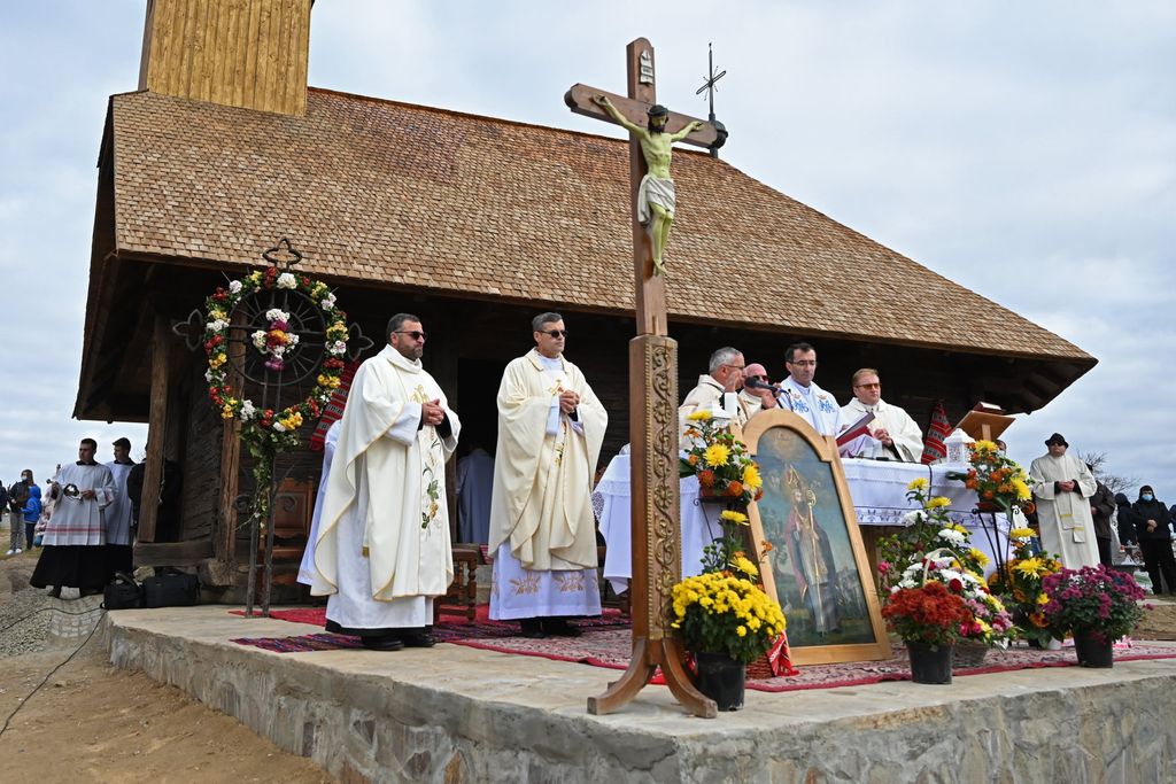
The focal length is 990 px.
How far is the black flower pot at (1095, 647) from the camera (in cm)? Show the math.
Opposite edges: (1074, 648), (1113, 648)
Real span ≈ 20.1 cm
Span in the image = 1113 - 1074 = 39 px
Distance from the camera = focal length * real span / span in the image = 990 * 20.1 / 39 = 510.2 cm
